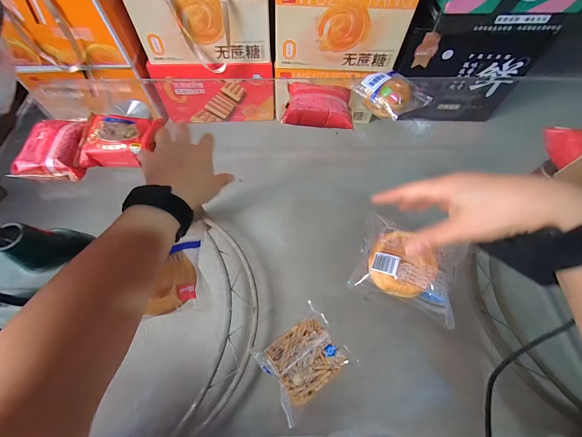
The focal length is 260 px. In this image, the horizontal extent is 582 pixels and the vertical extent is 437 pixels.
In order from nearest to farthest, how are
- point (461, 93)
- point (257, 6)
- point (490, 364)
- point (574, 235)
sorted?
point (574, 235), point (490, 364), point (257, 6), point (461, 93)

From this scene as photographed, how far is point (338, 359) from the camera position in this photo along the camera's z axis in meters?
0.27

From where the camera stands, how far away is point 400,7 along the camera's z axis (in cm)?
74.2

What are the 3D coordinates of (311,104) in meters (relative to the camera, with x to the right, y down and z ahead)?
(0.034, -0.188, 0.431)

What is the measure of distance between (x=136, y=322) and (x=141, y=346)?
59.3 cm

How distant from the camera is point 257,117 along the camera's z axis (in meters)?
1.09

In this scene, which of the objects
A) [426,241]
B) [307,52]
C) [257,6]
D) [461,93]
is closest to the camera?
[426,241]

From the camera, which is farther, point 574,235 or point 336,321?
point 336,321

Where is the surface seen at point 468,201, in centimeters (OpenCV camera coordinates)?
(15.7, -1.5, 23.0)

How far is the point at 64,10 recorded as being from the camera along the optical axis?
735 millimetres

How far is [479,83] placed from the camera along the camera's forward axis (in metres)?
0.99

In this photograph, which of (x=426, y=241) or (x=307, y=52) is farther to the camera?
(x=307, y=52)

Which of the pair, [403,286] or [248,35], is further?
[248,35]

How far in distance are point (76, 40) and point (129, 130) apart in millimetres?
699

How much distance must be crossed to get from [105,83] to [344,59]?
0.85m

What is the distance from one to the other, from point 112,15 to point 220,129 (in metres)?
0.44

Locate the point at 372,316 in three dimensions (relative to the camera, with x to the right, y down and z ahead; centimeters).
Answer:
(23.6, 28.5, 76.0)

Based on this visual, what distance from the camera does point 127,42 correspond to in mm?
866

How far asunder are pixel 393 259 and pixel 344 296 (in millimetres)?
530

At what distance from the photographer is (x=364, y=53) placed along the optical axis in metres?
0.85

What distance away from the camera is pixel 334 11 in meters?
0.74

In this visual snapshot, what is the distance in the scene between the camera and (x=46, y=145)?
0.39 m

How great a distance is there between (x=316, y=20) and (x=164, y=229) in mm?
812
